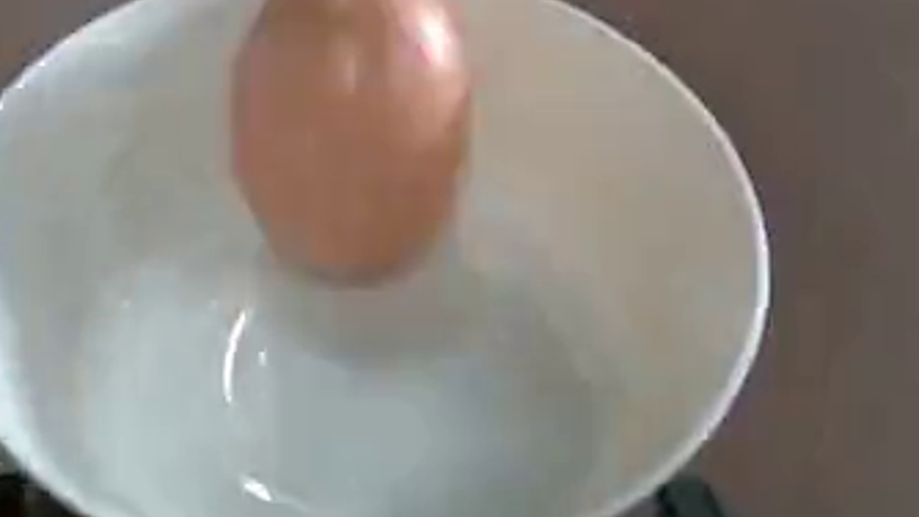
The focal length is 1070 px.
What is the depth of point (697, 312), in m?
0.16
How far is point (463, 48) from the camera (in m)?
0.19
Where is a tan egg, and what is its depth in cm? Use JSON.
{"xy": [350, 111], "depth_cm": 17.6}
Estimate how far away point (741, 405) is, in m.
0.19
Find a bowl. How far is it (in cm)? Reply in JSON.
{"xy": [345, 323], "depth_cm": 19.2}
